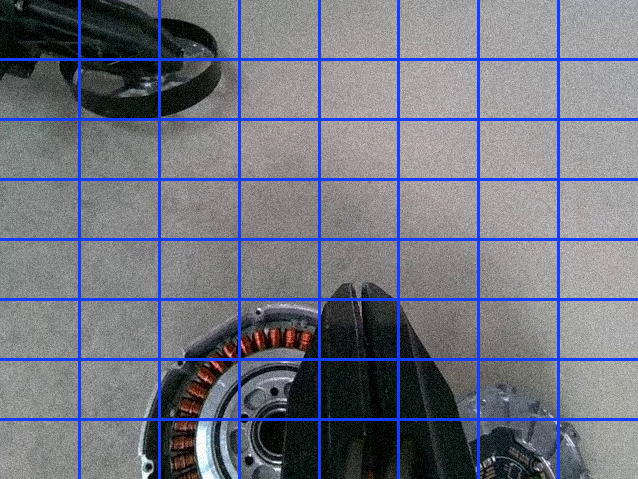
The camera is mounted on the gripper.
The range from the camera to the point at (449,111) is 10 inches.
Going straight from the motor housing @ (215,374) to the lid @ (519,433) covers 5 inches.
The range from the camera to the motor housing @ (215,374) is 6 inches.
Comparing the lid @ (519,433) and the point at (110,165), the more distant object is the point at (110,165).
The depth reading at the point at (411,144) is 10 inches.
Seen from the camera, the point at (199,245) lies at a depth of 8 inches.
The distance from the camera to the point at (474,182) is 9 inches.
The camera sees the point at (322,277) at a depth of 8 inches.
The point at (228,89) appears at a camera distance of 10 inches.
